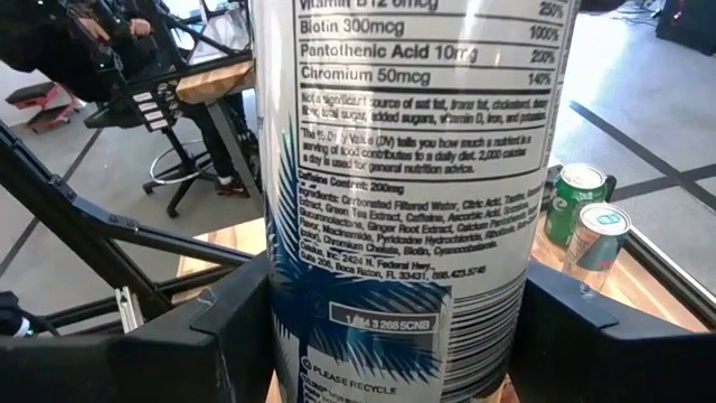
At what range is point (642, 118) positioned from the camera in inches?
79.43

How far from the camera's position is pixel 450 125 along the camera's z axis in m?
0.056

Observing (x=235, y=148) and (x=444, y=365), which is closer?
(x=444, y=365)

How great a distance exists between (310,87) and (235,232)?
2.332 feet

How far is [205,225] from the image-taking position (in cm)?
190.6

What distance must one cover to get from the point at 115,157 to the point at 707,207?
346.9cm

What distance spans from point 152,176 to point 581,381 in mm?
2516

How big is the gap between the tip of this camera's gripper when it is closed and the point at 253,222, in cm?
66.3

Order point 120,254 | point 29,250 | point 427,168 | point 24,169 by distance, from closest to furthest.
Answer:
1. point 427,168
2. point 24,169
3. point 120,254
4. point 29,250

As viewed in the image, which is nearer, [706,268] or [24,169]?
[24,169]

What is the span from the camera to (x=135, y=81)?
1410mm

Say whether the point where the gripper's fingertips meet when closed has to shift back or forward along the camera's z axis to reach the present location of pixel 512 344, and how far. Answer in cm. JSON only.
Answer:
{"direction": "back", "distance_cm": 2.7}

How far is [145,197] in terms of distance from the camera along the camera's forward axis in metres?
2.190

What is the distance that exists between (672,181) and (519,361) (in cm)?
211.7

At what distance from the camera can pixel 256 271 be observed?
0.084m

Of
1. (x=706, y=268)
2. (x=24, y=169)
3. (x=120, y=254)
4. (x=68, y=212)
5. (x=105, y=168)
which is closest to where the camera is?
(x=24, y=169)

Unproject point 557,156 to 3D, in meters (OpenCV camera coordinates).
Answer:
(1.080, -0.226, 1.931)

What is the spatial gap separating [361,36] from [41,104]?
14.544 feet

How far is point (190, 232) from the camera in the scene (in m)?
1.890

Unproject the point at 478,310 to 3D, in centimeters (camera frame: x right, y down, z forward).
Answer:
(2.2, 2.0, 6.6)

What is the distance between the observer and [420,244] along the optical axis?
61 mm

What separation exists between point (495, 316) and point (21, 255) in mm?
2838

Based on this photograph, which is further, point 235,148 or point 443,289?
point 235,148

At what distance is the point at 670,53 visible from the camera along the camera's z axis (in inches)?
96.09

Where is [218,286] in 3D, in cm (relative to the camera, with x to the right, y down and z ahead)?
(-2.9, 1.8, 7.6)

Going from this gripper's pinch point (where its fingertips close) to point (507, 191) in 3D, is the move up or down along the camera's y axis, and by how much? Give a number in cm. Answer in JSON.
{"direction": "up", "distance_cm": 2.0}

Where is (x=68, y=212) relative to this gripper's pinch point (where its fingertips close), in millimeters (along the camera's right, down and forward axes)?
(-353, -2, 322)
